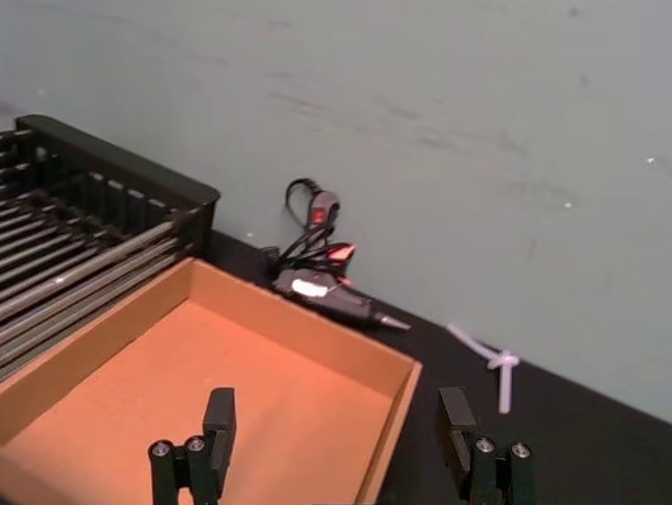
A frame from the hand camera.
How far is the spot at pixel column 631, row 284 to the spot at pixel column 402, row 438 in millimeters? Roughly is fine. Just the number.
222
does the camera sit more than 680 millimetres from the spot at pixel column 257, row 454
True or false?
False.
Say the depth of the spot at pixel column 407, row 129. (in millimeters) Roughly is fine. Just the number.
418
